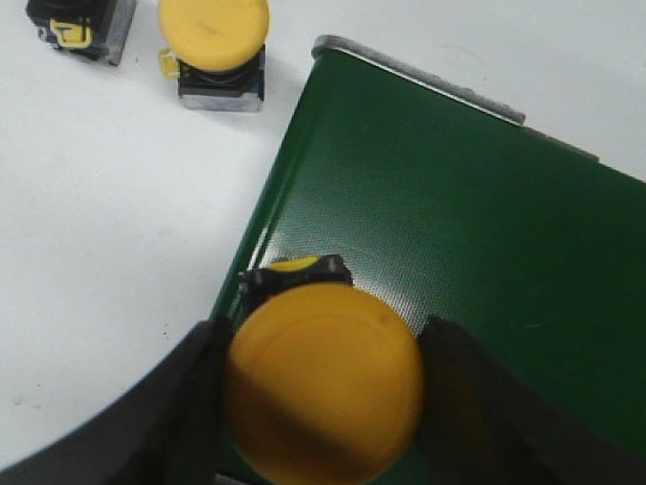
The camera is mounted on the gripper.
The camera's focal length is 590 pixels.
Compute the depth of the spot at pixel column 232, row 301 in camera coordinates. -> About 20.4 centimeters from the camera.
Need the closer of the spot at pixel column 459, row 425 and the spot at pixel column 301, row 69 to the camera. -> I'd say the spot at pixel column 459, row 425.
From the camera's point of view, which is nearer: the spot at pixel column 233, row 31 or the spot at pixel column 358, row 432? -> The spot at pixel column 358, row 432 is the nearer one.
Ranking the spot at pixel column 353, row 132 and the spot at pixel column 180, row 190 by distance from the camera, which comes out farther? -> The farther one is the spot at pixel column 180, row 190.
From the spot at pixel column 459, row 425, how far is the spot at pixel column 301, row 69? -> Best guess: 21.7 centimeters.
